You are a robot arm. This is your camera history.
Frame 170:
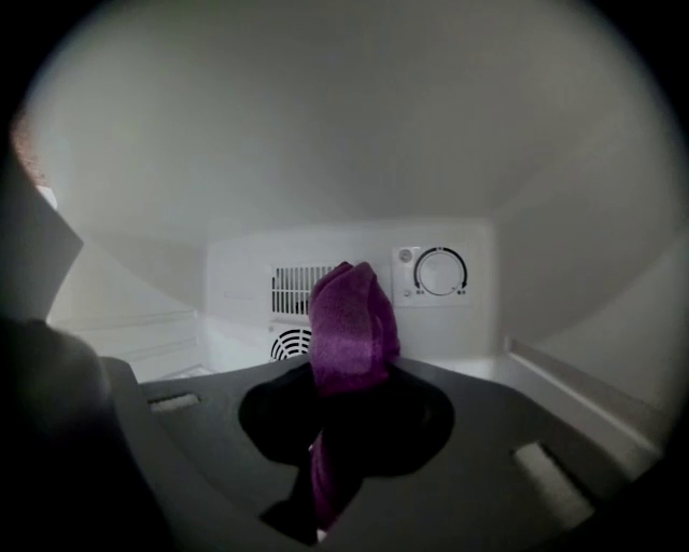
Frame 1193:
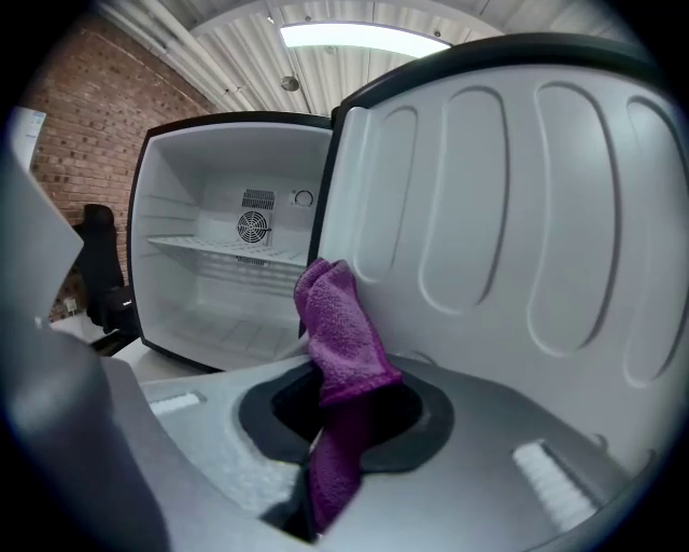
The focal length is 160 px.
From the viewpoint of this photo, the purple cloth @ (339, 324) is 0.090 m away.
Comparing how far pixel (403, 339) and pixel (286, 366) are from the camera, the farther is pixel (403, 339).
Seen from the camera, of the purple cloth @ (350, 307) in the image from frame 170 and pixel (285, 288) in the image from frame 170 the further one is pixel (285, 288) in the image from frame 170.
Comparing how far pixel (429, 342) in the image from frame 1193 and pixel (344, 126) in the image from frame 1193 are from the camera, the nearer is pixel (429, 342) in the image from frame 1193.
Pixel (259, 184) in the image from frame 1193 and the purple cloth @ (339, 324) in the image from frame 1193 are 0.427 m apart.
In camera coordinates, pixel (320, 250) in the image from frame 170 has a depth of 0.131 m.
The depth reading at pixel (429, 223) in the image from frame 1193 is 0.088 m.
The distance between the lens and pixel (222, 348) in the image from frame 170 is 0.168 m.
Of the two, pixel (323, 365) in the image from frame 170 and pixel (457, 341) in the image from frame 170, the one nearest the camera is pixel (323, 365) in the image from frame 170.
